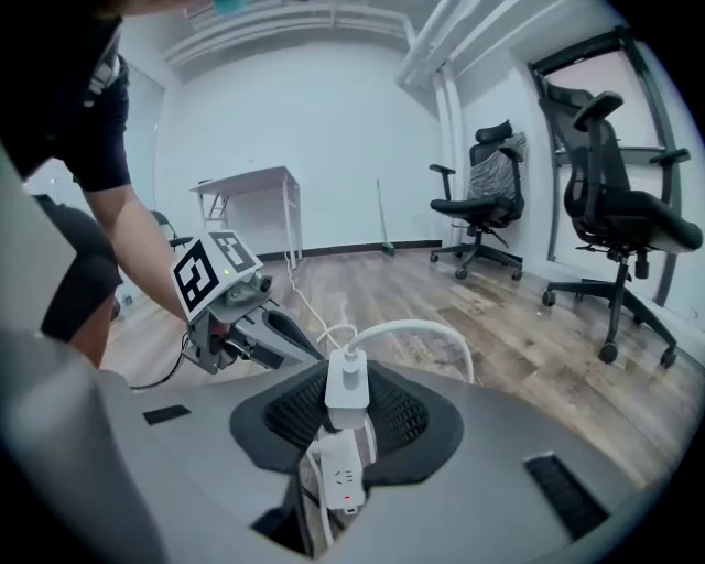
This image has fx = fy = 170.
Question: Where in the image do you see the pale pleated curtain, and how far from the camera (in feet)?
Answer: not in this picture

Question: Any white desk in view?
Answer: yep

